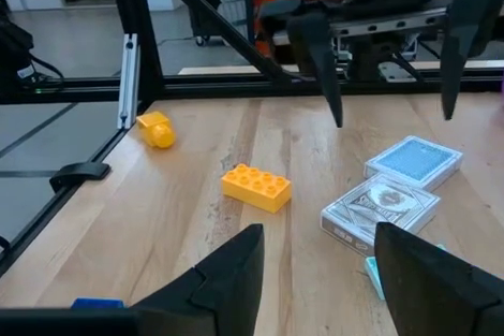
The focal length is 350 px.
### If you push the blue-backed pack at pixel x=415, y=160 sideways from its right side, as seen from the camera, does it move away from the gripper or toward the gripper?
toward the gripper

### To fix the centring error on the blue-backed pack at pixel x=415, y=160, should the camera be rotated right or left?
right

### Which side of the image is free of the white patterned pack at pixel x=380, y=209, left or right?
left

